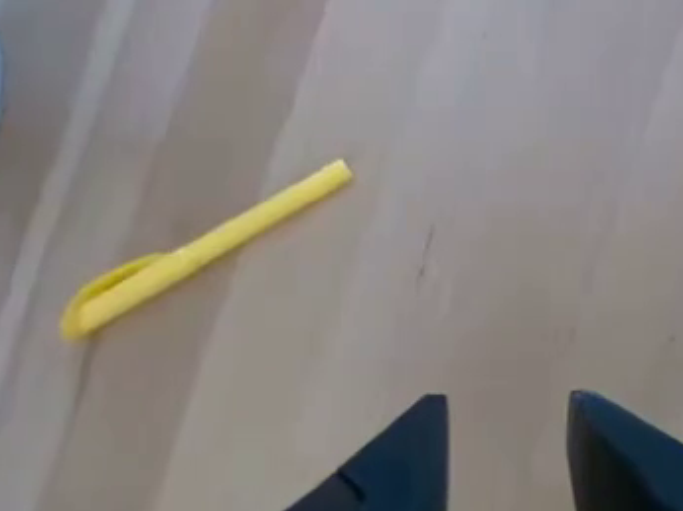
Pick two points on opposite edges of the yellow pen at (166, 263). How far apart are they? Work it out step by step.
True span ≈ 14.1 cm
Edge pixels: (60, 326), (343, 160)
Span in the image = √((343 − 60)² + (326 − 160)²) = 328 px
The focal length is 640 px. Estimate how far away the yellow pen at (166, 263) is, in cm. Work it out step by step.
Distance = focal length × true span ÷ span in the image = 640 × 14.1 ÷ 328 = 27.5 cm
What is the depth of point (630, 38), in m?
0.253
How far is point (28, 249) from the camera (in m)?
0.277
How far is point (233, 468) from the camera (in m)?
0.268
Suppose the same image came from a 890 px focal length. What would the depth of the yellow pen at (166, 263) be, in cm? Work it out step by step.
Distance = focal length × true span ÷ span in the image = 890 × 14.1 ÷ 328 = 38.3 cm
